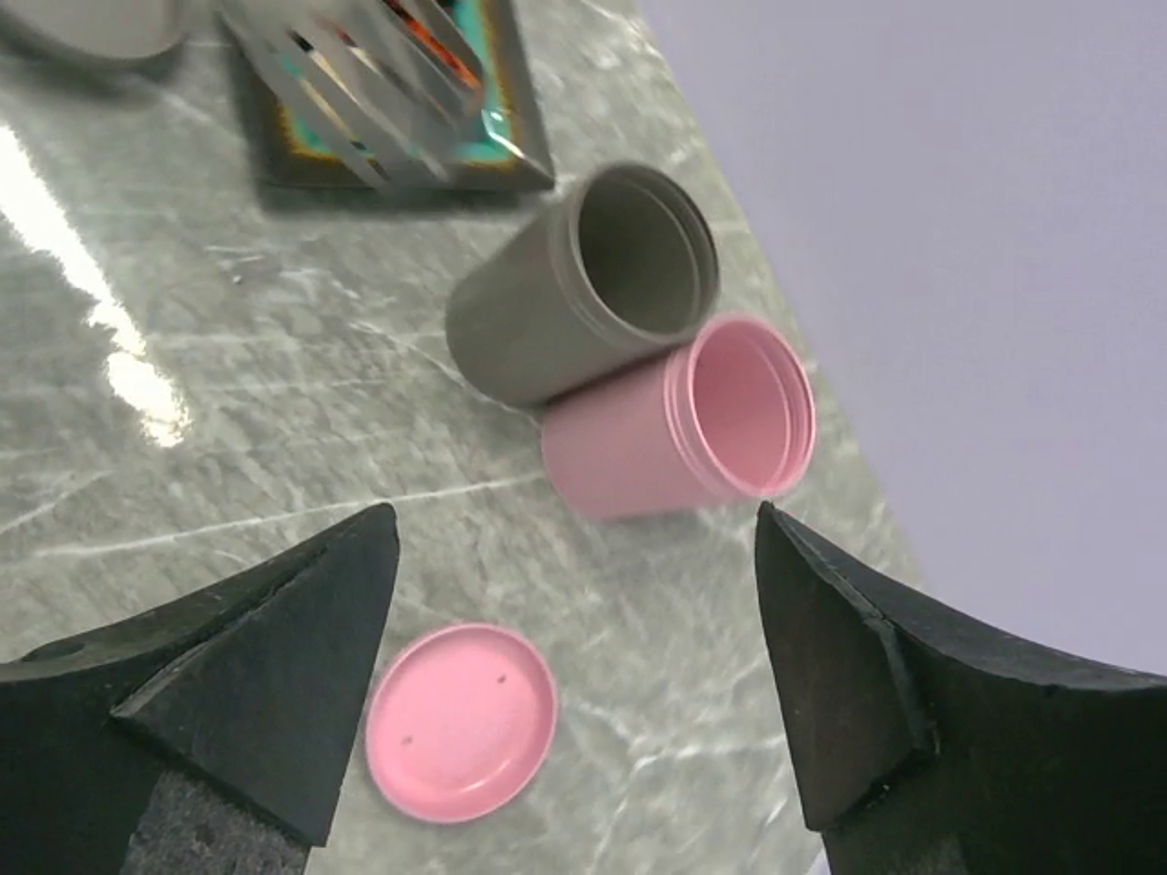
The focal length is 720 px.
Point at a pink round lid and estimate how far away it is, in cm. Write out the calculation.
Location: (460, 728)
Edge pixels: (436, 821), (485, 625)
Span in the image = sqrt((485 - 436)^2 + (821 - 625)^2) = 202 px
Real span: about 11.1 cm
Depth = focal length * real span / span in the image = 720 * 11.1 / 202 = 39.6 cm
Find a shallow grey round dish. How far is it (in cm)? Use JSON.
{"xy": [103, 35], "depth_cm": 39.3}
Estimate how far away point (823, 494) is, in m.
0.676
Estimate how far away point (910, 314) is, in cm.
62.7
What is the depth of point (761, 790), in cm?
56.6
